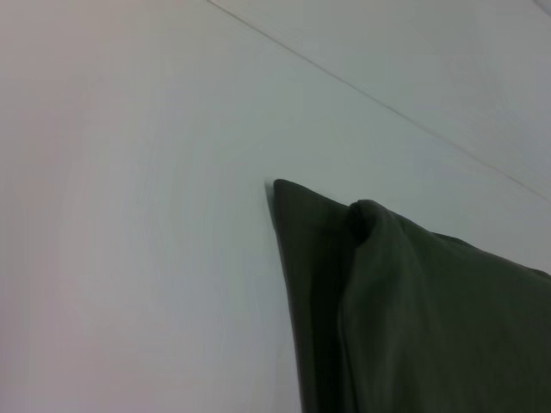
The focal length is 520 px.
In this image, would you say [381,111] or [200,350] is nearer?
[200,350]

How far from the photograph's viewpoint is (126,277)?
18.6 centimetres

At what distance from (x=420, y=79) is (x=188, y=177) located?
0.962 feet

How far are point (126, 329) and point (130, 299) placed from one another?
11 mm

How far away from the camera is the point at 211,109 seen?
0.265m

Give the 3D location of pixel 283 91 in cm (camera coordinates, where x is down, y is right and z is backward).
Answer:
(-7.1, 0.8, -31.5)

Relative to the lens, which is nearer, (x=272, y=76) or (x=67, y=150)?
(x=67, y=150)

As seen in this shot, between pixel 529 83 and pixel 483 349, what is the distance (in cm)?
48.5

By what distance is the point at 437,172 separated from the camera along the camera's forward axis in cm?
37.6

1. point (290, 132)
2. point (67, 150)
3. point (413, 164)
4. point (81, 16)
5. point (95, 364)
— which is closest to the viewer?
point (95, 364)

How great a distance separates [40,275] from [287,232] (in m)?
0.113

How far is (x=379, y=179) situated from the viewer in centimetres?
32.4

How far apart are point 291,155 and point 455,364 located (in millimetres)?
136

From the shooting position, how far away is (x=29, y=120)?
19.8cm

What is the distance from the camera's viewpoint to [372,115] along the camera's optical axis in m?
0.364

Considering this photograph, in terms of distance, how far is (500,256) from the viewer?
0.363 m

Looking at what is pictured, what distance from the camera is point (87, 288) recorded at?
0.176m

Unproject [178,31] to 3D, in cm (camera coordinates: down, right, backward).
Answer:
(-9.6, -4.9, -28.5)

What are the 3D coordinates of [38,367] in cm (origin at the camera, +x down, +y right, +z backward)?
(4.6, -6.7, -15.4)

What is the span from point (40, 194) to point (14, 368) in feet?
0.201

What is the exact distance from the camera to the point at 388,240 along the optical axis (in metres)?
0.269

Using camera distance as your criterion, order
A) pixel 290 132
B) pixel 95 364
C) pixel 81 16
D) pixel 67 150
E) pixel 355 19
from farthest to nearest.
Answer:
1. pixel 355 19
2. pixel 290 132
3. pixel 81 16
4. pixel 67 150
5. pixel 95 364

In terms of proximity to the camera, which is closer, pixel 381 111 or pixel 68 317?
pixel 68 317
